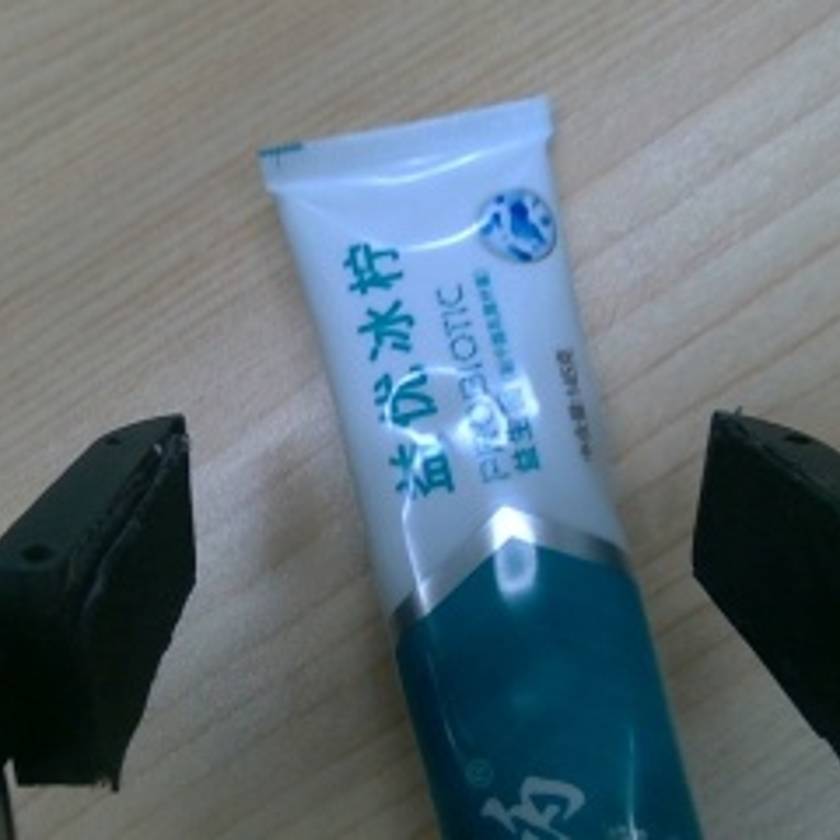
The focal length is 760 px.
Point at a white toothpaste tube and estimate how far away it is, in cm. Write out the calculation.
Position in the image: (418, 208)
Edge pixels: (367, 516), (596, 469)
Size in pixels = sqrt((596 - 367)^2 + (516 - 469)^2) = 234 px
Real size: about 3.2 cm
Distance = focal length * real size / size in pixels = 760 * 3.2 / 234 = 10.4 cm
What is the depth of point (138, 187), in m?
0.13
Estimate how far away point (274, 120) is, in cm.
13.2
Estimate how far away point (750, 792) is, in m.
0.11
